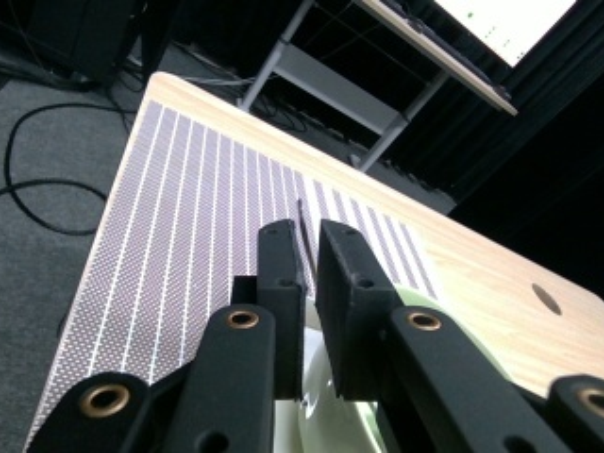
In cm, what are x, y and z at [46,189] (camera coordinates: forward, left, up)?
(102.1, 67.1, 9.7)

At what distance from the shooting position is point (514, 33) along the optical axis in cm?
197.4

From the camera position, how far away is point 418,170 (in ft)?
9.180

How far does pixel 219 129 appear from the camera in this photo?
36.2cm

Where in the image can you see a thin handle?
(304,248)

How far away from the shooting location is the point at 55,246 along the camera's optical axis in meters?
0.930

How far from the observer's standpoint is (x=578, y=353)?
495 millimetres

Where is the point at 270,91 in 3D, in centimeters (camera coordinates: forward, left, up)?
(238.0, 18.6, 78.6)

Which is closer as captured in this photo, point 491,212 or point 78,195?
point 78,195

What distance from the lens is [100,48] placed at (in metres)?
1.308

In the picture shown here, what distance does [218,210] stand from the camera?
0.922ft

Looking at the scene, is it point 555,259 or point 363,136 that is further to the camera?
point 363,136

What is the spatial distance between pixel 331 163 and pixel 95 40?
1.220m

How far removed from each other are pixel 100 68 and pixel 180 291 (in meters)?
1.422

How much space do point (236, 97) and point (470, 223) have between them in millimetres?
1270

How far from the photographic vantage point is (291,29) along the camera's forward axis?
178.7cm

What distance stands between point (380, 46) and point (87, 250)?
69.48 inches

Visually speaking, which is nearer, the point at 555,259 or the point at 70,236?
the point at 70,236
